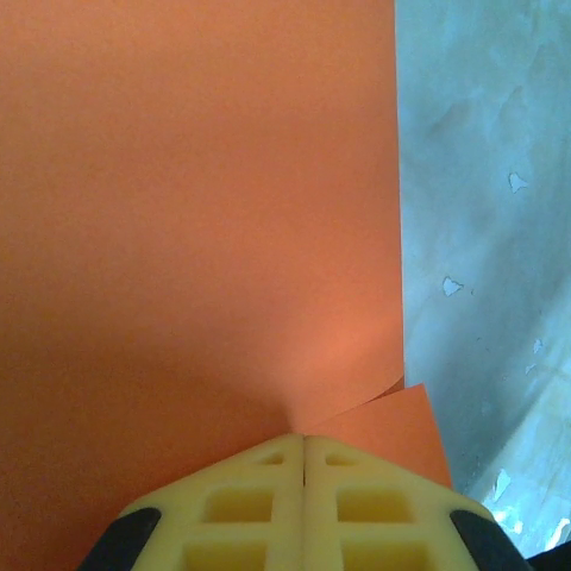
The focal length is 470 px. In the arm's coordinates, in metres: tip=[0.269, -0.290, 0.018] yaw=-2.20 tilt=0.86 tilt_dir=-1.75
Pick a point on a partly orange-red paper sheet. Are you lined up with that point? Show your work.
Partly orange-red paper sheet: pixel (163, 226)
Going straight down, the gripper lands at: (290, 453)
Gap right in the picture ≈ -0.027 m
Gap up in the picture ≈ 0.046 m
Picture right, in the arm's axes = (cos(yaw), sin(yaw)) = (cos(-2.20), sin(-2.20)) = (-0.589, -0.808)
Picture up, in the arm's axes = (-sin(yaw), cos(yaw)) = (0.808, -0.589)
Move = gap right × picture right + gap up × picture up = -0.027 × (-0.589, -0.808) + 0.046 × (0.808, -0.589) = (0.053, -0.005) m
Goal = tip + move = (0.269, -0.290) + (0.053, -0.005) = (0.322, -0.295) m
Length of the move = √(0.053² + (-0.005)²) = 0.053 m
Lined up (within 0.02 m)? 0.053 ≥ 0.02, so no
